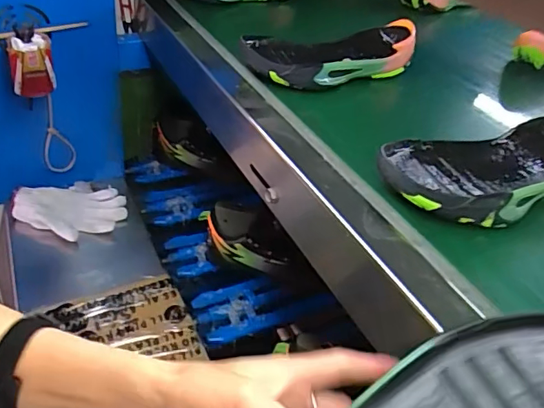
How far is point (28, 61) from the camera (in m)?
0.782
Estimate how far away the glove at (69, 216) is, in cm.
92.2
